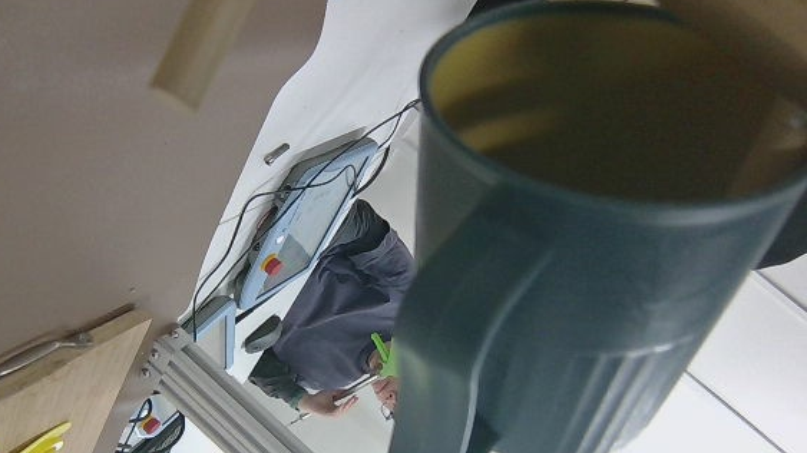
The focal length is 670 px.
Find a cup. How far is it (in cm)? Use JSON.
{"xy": [637, 205], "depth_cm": 11.3}
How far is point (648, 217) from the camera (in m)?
0.11
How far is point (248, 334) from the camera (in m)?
1.40
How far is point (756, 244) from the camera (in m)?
0.13
